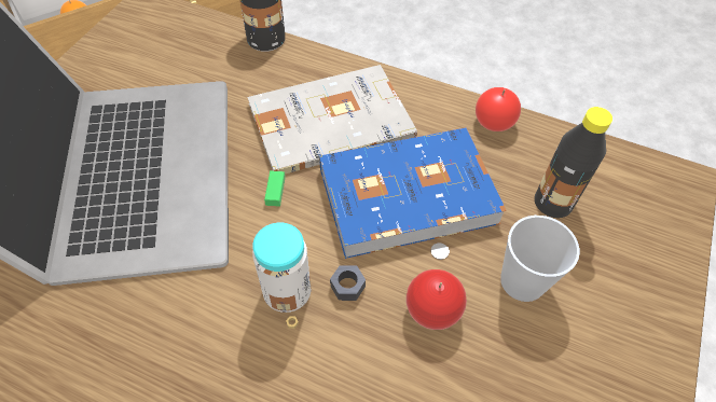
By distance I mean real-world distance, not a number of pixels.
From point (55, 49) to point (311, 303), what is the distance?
49.87 inches

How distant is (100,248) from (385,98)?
0.461 m

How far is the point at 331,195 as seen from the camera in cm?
76.8

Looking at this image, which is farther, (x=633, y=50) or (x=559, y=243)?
(x=633, y=50)

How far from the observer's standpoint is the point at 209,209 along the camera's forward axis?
0.778 m

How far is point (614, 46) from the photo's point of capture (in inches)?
95.10

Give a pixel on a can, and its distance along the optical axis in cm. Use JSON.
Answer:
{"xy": [261, 8], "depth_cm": 89.8}

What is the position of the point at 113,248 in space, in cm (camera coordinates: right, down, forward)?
(-31.4, 6.1, 74.1)

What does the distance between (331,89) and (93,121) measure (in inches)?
14.25

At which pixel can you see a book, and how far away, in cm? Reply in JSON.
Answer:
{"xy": [409, 192], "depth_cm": 77.4}

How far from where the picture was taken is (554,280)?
25.90 inches

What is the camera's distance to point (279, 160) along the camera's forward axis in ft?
2.705

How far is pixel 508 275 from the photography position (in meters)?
0.695

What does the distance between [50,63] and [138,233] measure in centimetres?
29.7

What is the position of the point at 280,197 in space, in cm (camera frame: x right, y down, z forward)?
(-10.7, -0.4, 79.6)

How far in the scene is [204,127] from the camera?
2.822 ft

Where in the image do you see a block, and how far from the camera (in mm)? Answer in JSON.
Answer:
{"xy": [274, 189], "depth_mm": 795}

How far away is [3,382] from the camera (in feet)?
2.150

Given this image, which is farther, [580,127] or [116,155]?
[116,155]

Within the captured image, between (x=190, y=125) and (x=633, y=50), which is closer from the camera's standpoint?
(x=190, y=125)
